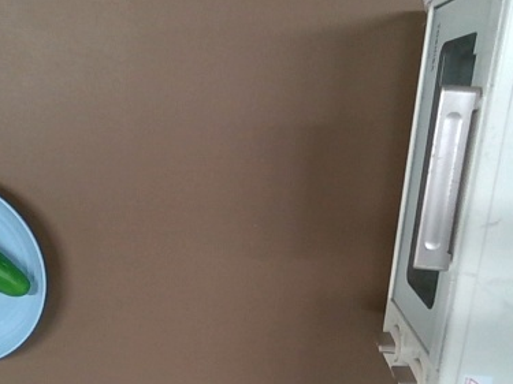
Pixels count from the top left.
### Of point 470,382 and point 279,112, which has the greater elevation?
It's point 470,382.

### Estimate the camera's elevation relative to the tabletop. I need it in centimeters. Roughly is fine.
It's 57 cm up.

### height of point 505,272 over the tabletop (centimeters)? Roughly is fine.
It's 21 cm up.

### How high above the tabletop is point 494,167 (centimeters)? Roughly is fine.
It's 21 cm up.

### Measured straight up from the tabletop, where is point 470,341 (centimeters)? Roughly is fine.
It's 21 cm up.

